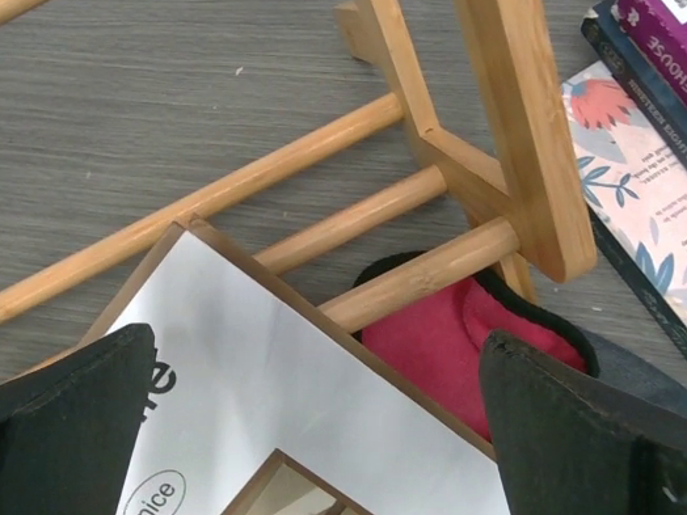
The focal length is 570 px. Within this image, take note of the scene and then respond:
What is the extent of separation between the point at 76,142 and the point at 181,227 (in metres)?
0.23

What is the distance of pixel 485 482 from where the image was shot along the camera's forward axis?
0.19m

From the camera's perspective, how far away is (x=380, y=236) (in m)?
0.31

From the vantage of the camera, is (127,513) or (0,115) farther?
(0,115)

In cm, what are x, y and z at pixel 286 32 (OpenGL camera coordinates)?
(-3.6, 14.0, -35.5)

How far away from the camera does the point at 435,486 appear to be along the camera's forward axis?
0.19 m

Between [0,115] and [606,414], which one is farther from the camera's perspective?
[0,115]

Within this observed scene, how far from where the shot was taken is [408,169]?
0.32 metres

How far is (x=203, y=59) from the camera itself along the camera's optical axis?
0.36 m

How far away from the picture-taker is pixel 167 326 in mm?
165

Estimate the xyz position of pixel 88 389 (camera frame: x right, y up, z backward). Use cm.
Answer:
(-4.9, -2.6, -10.7)

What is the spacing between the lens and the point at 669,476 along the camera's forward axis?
69 millimetres

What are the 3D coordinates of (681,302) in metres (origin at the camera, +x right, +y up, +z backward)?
(0.156, -0.021, -0.266)

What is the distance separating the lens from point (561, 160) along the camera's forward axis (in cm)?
16.6

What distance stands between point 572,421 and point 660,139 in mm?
241

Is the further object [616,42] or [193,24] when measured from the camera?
[193,24]

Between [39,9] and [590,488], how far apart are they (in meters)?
0.43

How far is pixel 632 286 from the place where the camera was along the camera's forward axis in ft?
0.94

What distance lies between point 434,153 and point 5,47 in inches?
12.04

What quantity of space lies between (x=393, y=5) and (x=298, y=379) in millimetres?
170

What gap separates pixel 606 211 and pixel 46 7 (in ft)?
1.24

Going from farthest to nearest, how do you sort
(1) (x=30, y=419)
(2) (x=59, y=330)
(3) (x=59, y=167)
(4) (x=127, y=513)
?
(3) (x=59, y=167), (2) (x=59, y=330), (4) (x=127, y=513), (1) (x=30, y=419)

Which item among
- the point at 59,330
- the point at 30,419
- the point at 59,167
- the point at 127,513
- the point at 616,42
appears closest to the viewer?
the point at 30,419
